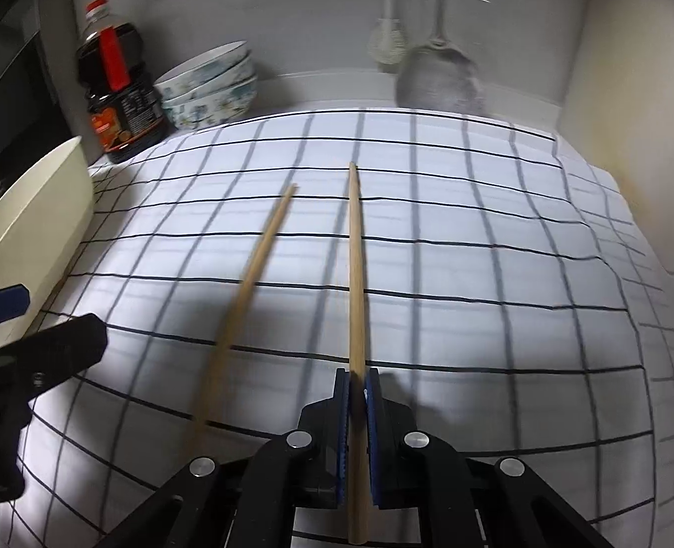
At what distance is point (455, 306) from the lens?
0.485 ft

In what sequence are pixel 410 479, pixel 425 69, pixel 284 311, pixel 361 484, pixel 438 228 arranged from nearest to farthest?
pixel 410 479, pixel 361 484, pixel 284 311, pixel 438 228, pixel 425 69

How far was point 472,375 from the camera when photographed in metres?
0.124

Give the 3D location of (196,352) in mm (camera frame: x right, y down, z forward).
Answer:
(-72, 38, 141)

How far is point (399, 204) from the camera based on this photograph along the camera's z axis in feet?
0.662

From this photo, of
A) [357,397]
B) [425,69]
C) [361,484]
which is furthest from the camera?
[425,69]

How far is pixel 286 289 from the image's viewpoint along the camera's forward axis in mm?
162

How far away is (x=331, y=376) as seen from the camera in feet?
0.424

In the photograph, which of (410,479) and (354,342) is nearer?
(410,479)

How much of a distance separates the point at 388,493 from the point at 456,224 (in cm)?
16.5

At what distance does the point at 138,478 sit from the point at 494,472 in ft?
0.486

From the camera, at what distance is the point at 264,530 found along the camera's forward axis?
0.134 feet

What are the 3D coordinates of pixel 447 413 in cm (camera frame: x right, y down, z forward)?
(4.7, 5.8, 11.4)

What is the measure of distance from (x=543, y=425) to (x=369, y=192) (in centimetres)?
18.0

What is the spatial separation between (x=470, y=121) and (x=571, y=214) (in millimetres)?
124

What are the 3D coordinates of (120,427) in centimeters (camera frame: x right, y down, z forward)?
(-11.5, 7.4, 11.4)

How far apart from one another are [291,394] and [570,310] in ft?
0.514

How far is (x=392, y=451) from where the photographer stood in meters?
0.069

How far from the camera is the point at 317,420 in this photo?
0.081 meters

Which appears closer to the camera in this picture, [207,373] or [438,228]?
[207,373]

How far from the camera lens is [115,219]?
0.234 meters

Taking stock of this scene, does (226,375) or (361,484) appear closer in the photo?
(361,484)
